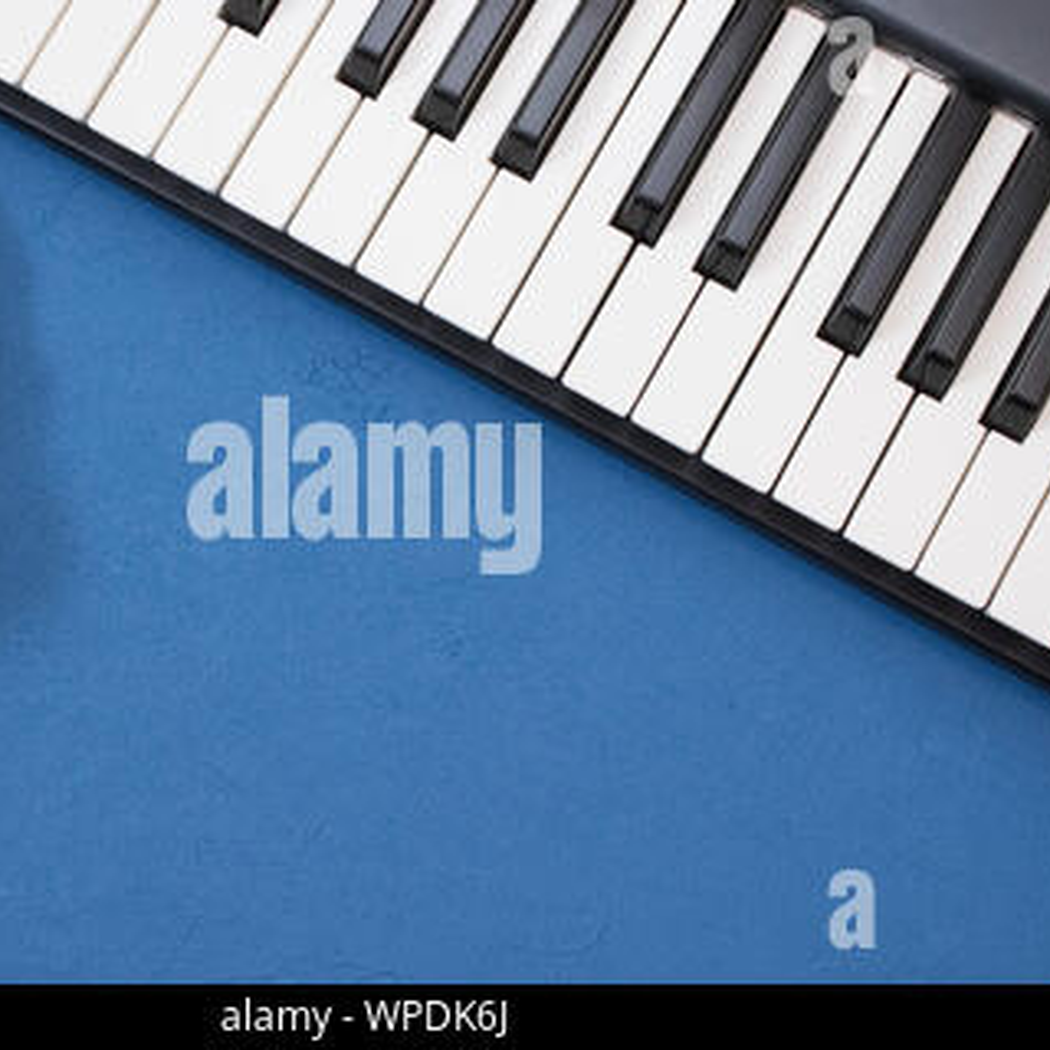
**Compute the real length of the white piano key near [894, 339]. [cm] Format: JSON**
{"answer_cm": 13.3}

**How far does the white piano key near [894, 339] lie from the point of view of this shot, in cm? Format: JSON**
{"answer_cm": 70.5}

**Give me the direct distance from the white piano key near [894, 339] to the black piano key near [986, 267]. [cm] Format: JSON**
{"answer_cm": 3.4}

